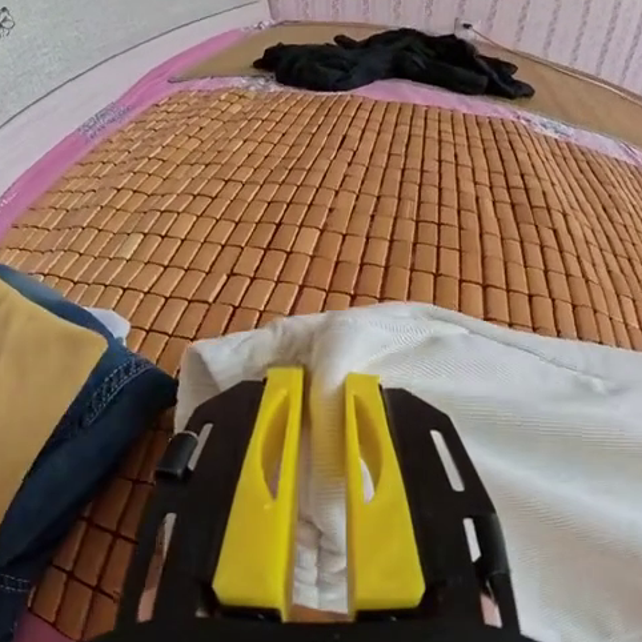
### From this vantage point, how far off is the surface at x=289, y=148 (centimetres)? No need to be exact. Answer in JSON.
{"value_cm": 55}

### How much is the distance from the surface at x=333, y=273 to the surface at x=289, y=148 (centimetres)? No need to be exact. Answer in JSON.
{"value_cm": 29}

### what's the gap in depth from the surface at x=449, y=516 to the surface at x=39, y=601
I need it in centimetres. No need to be exact. Answer in JSON.
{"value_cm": 11}

### The surface at x=361, y=207 vs the surface at x=139, y=344, which is nearer the lens? Answer in JSON.
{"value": "surface at x=139, y=344"}

### The surface at x=449, y=516 from the surface at x=139, y=344, distance (centimetres)? No need to be exact. Answer in JSON.
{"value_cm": 31}

### What's the camera's distance to the surface at x=333, y=273 (centimetres)? No need to be exact. Answer in JSON.
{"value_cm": 38}

### From where this photo was taken, how far away is the surface at x=381, y=257 (centimetres)? No need to be exact. Answer in JSON.
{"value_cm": 39}

